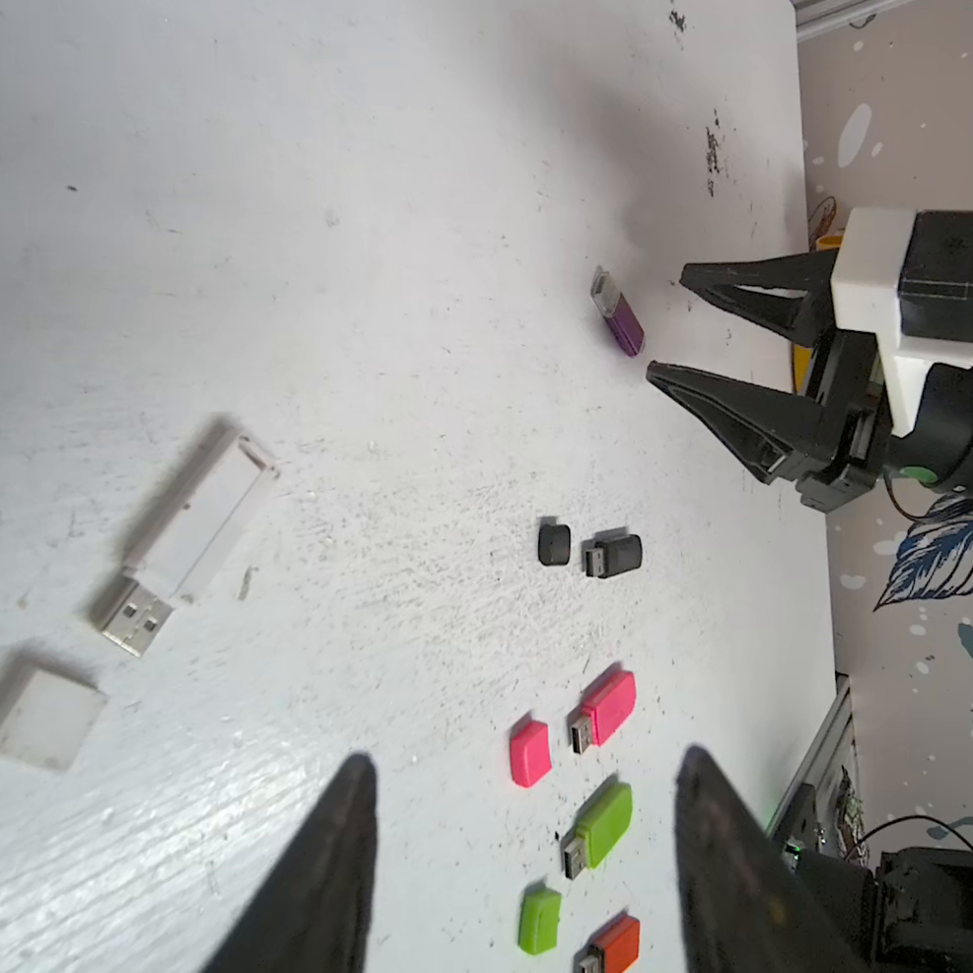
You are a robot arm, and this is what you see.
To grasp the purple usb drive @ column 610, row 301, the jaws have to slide right.
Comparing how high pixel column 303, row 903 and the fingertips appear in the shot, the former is lower.
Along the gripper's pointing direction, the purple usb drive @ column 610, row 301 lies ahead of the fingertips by 27.9 centimetres.
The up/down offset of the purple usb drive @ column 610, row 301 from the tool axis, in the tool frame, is 2.8 centimetres down.
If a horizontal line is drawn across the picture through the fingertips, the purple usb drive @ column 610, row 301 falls above it.
